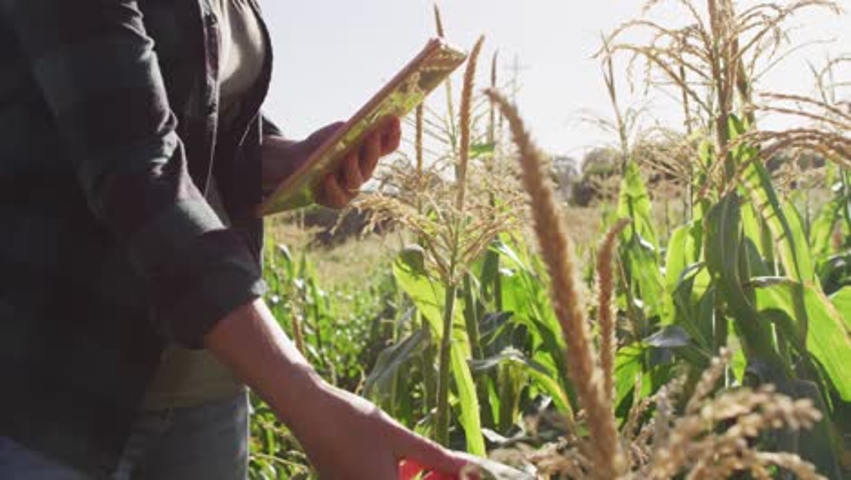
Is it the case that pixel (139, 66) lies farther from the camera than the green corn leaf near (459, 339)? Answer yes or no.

no

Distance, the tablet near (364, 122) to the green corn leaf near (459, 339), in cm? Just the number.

79.3

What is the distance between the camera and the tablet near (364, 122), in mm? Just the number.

1691

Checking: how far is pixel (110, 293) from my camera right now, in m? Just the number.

1.550

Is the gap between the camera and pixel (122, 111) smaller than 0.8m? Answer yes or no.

no

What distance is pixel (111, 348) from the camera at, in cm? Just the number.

154.3

